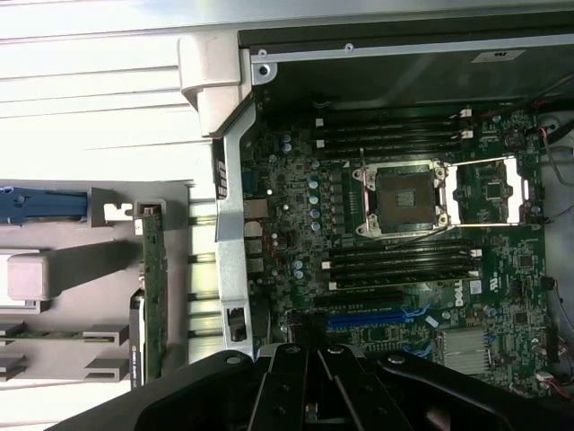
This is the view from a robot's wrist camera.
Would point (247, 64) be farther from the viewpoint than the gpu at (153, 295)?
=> No.
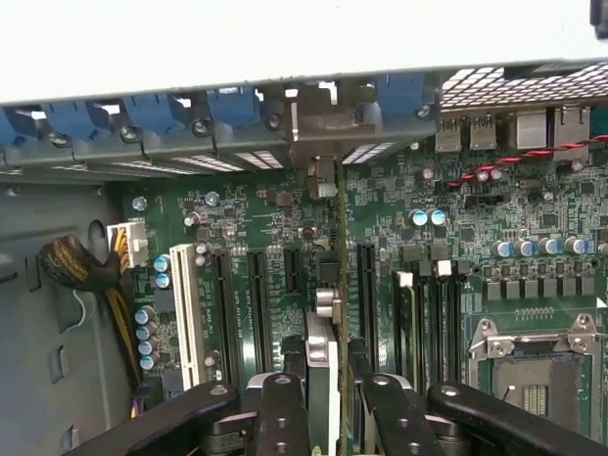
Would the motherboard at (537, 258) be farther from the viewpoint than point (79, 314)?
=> Yes.
